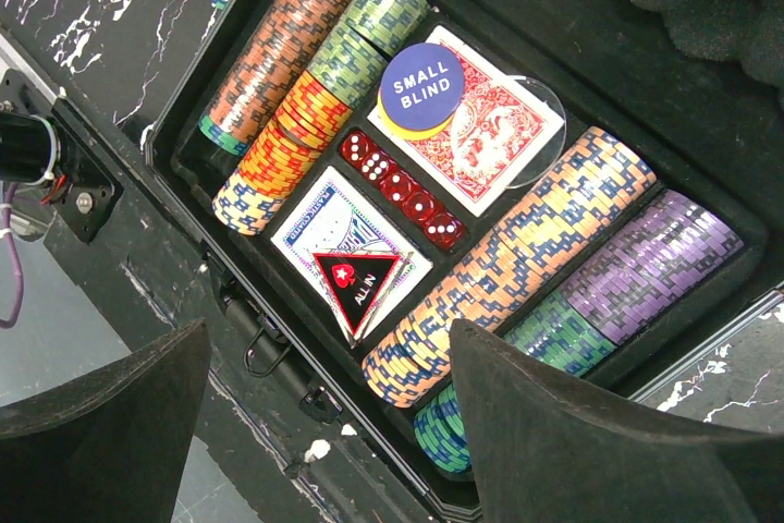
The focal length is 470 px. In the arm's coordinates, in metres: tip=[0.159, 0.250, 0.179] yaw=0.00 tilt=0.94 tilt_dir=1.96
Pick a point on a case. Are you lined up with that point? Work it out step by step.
Case: at (193, 166)
Going straight down, the gripper lands at: (431, 293)
Gap right in the picture ≈ -0.174 m
Gap up in the picture ≈ 0.085 m
Picture right, in the arm's axes = (cos(yaw), sin(yaw)) = (cos(0.00), sin(0.00)) = (1.000, 0.000)
Picture up, in the arm's axes = (-sin(yaw), cos(yaw)) = (0.000, 1.000)
Move = gap right × picture right + gap up × picture up = -0.174 × (1.000, 0.000) + 0.085 × (0.000, 1.000) = (-0.174, 0.085) m
Goal = tip + move = (0.159, 0.250) + (-0.174, 0.085) = (-0.015, 0.335) m
Length of the move = √((-0.174)² + 0.085²) = 0.194 m
Lined up (within 0.02 m)? 0.194 ≥ 0.02, so no
